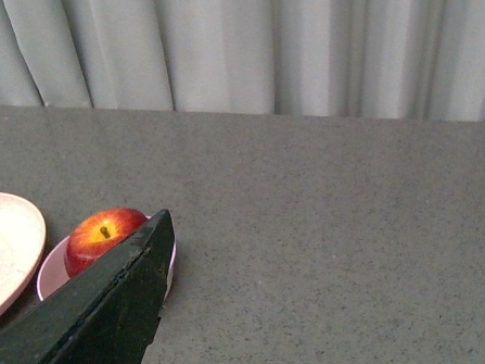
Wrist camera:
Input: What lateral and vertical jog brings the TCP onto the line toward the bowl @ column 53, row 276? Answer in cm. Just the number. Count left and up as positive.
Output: +24.7, -25.7
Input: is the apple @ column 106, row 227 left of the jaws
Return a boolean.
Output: True
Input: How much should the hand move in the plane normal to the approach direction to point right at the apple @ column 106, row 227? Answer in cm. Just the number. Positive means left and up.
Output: +18.1, -19.3
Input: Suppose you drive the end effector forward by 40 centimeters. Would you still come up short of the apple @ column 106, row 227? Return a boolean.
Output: False
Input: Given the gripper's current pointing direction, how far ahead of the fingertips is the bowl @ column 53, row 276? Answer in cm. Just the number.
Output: 20.1
